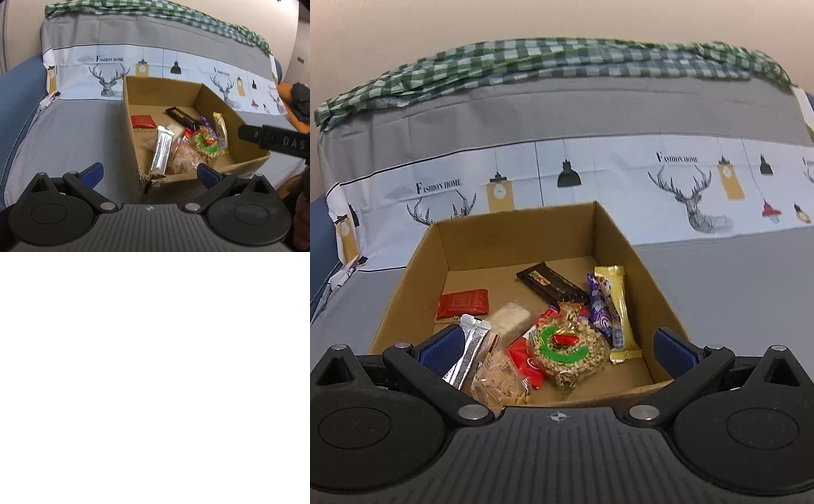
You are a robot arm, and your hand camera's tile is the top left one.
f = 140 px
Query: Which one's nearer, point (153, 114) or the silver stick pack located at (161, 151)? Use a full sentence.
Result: Measured from the camera, the closer of point (153, 114) and the silver stick pack located at (161, 151) is the silver stick pack located at (161, 151).
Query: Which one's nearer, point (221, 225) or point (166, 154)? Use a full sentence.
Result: Measured from the camera, the closer of point (221, 225) and point (166, 154) is point (221, 225).
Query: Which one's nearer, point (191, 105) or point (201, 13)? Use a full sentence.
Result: Measured from the camera, the closer of point (191, 105) and point (201, 13) is point (191, 105).
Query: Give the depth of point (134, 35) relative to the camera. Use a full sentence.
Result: The distance from the camera to point (134, 35) is 55.4 centimeters.
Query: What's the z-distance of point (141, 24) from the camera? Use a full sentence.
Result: Point (141, 24) has a depth from the camera of 53.7 centimeters.
